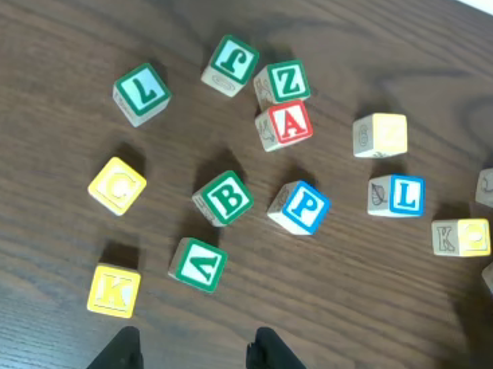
Q: To keep a tool well away from the red-faced cube located at (284, 124), on which side of the yellow cube located at (116, 185) should it wait, left or right in the image?
A: Left.
Q: Going sideways from the left border of the picture to the red-faced cube located at (284, 124), would the path cross the yellow cube located at (116, 185)'s horizontal position?
A: Yes.
